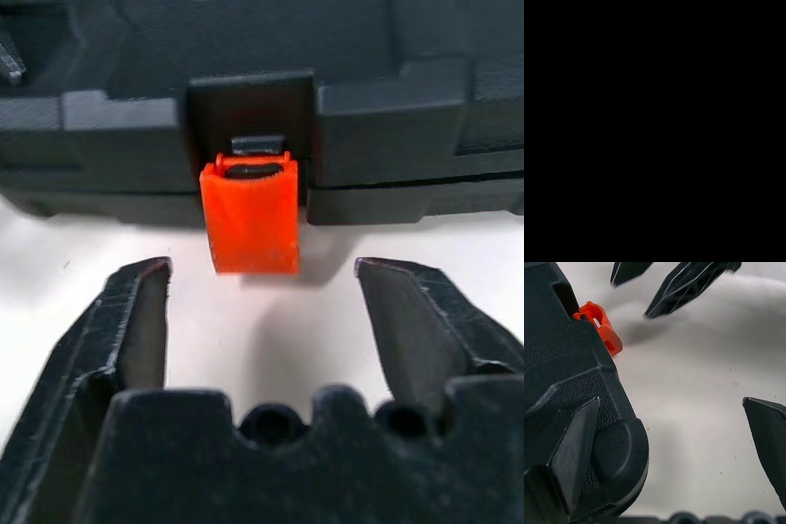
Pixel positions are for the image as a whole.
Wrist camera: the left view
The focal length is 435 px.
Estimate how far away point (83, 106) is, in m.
0.12
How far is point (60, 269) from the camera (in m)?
0.17
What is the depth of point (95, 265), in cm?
16.5
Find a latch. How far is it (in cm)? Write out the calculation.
Location: (251, 214)
Endpoints: (248, 155), (251, 275)
Size in the image = sqrt((251 - 248)^2 + (275 - 155)^2) = 120 px
Actual size: about 3.6 cm
Depth = focal length * actual size / size in the image = 435 * 3.6 / 120 = 13.1 cm
